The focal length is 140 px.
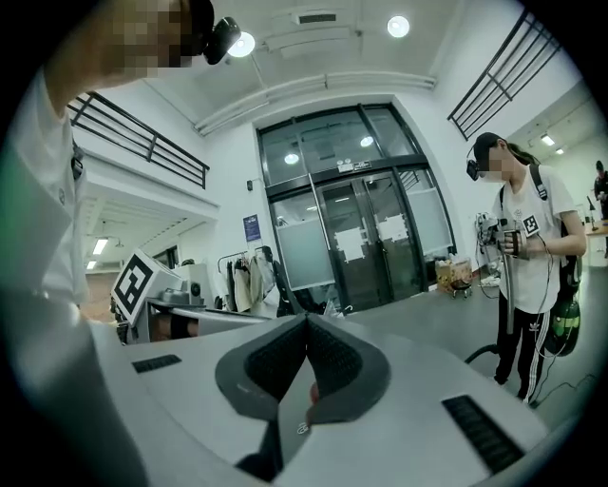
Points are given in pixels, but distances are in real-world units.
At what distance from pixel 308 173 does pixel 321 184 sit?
13.79 inches

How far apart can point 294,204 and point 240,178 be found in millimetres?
1249

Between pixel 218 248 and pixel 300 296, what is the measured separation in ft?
6.102

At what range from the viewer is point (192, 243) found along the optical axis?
2.728 meters

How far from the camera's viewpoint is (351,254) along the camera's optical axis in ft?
8.195

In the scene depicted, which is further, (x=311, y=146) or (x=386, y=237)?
(x=311, y=146)

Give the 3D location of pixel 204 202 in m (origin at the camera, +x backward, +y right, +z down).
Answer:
(-2.405, -1.949, -0.792)

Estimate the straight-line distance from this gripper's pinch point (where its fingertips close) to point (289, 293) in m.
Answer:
2.212

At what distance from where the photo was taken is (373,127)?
2.643m

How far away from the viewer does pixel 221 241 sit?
2560mm

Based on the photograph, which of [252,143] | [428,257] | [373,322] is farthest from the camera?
[252,143]

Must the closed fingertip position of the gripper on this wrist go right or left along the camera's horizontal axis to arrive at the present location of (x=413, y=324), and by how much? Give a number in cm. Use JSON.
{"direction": "right", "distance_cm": 143.5}

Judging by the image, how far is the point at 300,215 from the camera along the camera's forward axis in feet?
8.919

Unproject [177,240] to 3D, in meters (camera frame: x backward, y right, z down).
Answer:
(-2.848, -3.149, -0.068)

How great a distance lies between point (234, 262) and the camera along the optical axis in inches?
85.90

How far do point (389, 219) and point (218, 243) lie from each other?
325.9cm

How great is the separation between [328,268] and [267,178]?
227.2 centimetres

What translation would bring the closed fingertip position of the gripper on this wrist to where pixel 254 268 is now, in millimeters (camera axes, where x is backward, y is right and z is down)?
(-1857, -720, 314)

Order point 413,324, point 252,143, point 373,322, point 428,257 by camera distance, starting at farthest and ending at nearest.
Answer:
point 252,143
point 428,257
point 373,322
point 413,324

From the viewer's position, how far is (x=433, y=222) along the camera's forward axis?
2.283 meters

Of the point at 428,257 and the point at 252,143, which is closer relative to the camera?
the point at 428,257

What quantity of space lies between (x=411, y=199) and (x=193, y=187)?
4.155 meters

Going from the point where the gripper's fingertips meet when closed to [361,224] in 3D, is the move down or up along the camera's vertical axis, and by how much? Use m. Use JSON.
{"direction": "up", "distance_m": 0.379}

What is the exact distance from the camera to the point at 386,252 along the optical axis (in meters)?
2.388

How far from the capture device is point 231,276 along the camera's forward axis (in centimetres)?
211.1

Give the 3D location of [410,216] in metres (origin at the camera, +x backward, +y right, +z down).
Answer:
(-2.286, 1.951, -0.491)

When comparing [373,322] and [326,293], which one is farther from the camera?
[326,293]
